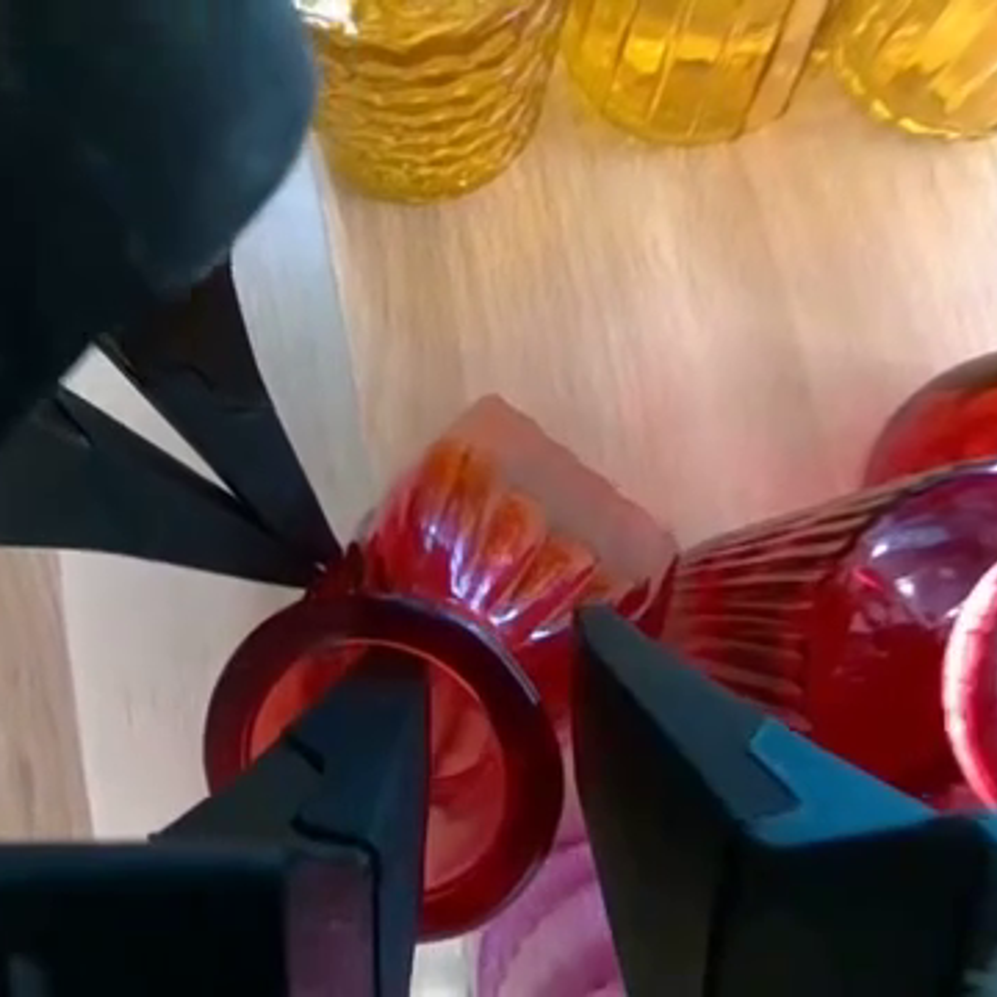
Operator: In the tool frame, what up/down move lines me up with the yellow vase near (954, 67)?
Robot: Move 0.075 metres up.
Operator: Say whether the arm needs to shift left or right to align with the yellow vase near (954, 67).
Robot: For the yellow vase near (954, 67), it's right.
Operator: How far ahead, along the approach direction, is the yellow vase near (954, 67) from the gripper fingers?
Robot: Something like 0.115 metres.
